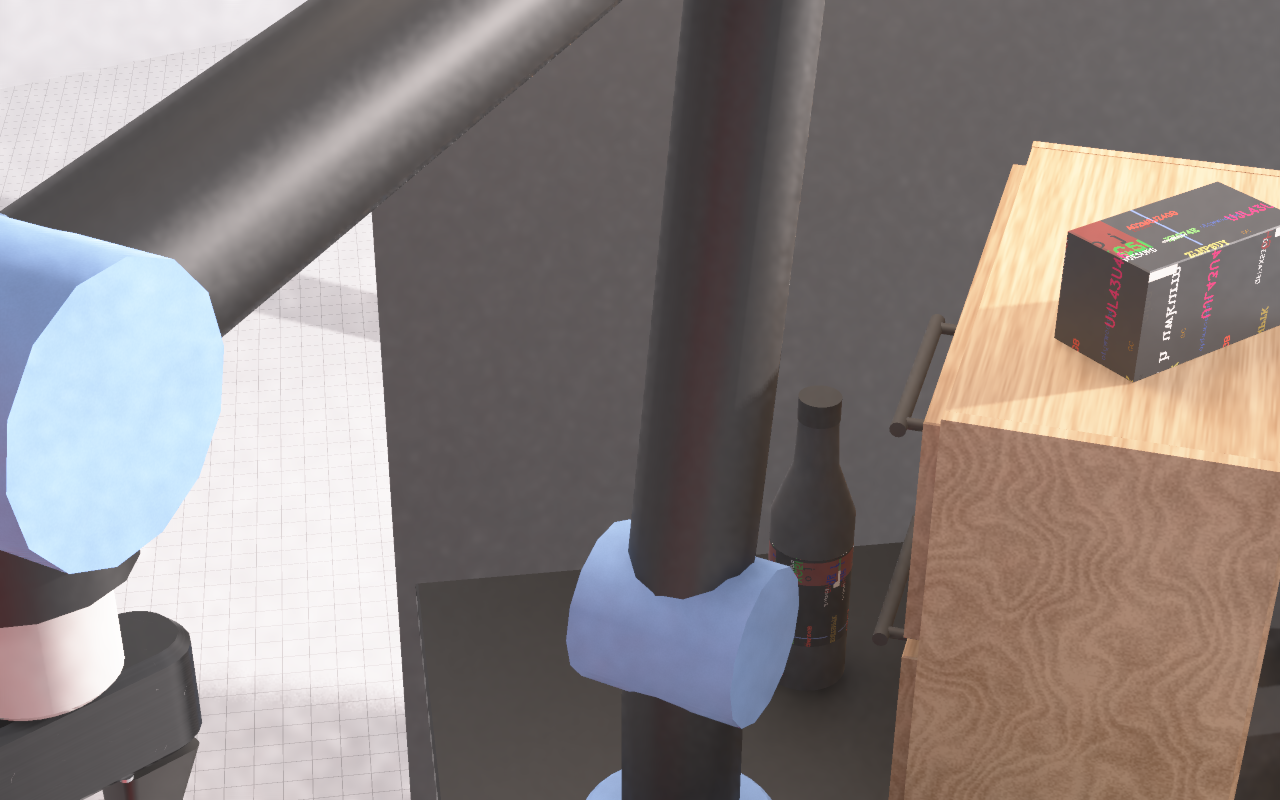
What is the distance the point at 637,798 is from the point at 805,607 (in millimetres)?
234

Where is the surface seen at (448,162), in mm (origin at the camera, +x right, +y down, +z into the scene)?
(-167, -208, 1754)

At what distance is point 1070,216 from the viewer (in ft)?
4.434

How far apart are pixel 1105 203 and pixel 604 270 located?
1.902ft

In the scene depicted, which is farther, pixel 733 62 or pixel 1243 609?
pixel 1243 609

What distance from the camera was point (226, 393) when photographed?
3178mm

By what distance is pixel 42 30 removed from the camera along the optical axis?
14.005 ft

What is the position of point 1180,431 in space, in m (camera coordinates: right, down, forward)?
(0.300, 0.017, 1.113)

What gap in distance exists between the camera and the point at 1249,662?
3.740ft

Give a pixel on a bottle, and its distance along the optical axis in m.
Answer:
(816, 542), 1.393 m

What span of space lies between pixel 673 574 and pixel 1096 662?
9.95 inches

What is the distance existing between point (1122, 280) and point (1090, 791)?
315 millimetres

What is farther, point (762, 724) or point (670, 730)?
point (762, 724)

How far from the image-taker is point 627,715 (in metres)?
1.227

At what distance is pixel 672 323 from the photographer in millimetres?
1115

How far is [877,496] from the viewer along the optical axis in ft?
6.589

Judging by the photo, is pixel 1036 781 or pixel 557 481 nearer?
pixel 1036 781

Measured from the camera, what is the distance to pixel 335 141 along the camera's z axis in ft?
2.308
